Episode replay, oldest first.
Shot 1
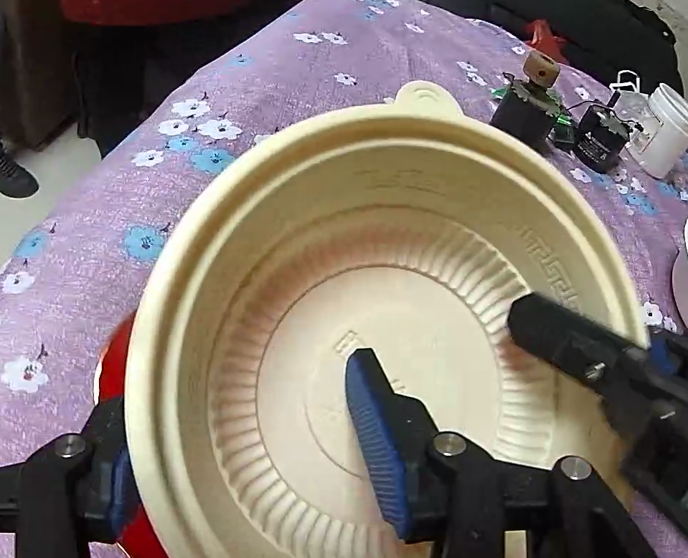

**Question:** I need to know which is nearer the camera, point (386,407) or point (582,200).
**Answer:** Weighing point (386,407) against point (582,200) for camera distance, the nearer is point (386,407).

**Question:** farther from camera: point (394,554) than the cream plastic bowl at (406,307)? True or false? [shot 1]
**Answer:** False.

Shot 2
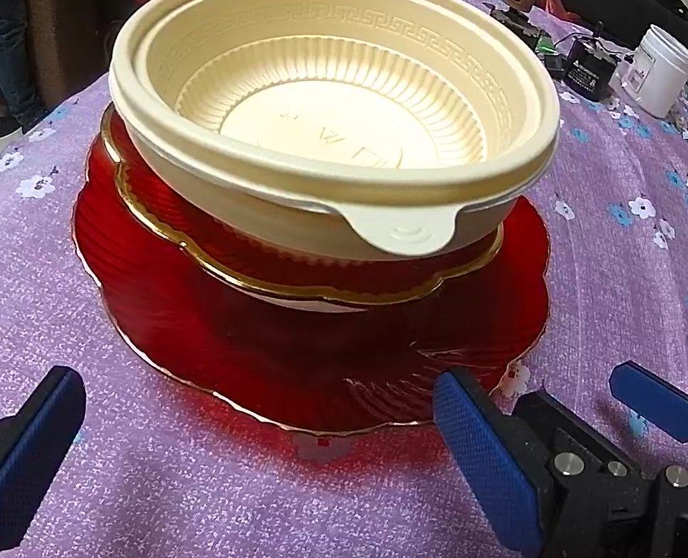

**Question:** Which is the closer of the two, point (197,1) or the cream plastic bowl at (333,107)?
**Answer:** Between point (197,1) and the cream plastic bowl at (333,107), the one that comes first in depth is point (197,1).

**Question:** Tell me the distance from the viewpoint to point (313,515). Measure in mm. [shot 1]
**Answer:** Point (313,515) lies at roughly 108 millimetres from the camera.

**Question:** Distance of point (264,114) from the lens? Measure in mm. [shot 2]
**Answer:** Seen from the camera, point (264,114) lies at a depth of 166 millimetres.

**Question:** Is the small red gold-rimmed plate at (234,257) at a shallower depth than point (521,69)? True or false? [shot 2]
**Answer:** True.

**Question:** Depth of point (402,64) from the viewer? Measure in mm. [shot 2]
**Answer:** The distance between the lens and point (402,64) is 180 millimetres.

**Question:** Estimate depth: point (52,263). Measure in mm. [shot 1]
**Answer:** Point (52,263) has a depth from the camera of 188 millimetres.

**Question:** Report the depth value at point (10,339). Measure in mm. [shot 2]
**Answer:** Seen from the camera, point (10,339) lies at a depth of 141 millimetres.

